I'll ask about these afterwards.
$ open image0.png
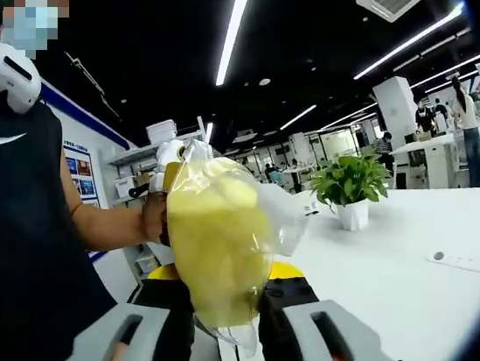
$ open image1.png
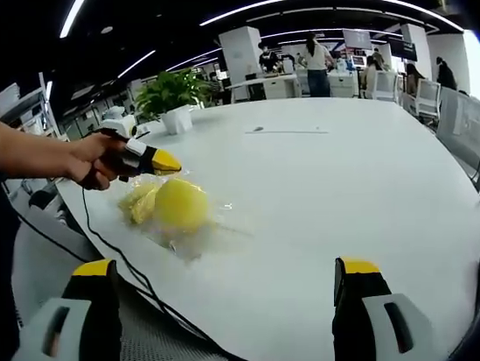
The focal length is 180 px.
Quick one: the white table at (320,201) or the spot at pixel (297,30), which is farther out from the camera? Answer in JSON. {"result": "spot at pixel (297,30)"}
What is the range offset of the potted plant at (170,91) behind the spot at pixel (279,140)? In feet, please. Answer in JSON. {"result_ft": 0.7}
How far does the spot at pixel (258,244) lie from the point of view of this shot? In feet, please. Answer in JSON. {"result_ft": 0.8}
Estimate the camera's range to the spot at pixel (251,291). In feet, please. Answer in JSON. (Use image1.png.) {"result_ft": 0.6}
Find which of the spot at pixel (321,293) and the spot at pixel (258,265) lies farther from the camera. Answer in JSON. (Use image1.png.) {"result": "spot at pixel (258,265)"}
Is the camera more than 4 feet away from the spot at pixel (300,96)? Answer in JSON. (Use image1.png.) {"result": true}
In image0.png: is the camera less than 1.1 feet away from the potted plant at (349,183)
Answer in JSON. {"result": false}
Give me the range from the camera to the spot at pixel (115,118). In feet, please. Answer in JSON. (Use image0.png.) {"result_ft": 8.5}
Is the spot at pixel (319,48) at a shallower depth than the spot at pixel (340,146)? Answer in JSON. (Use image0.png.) {"result": true}
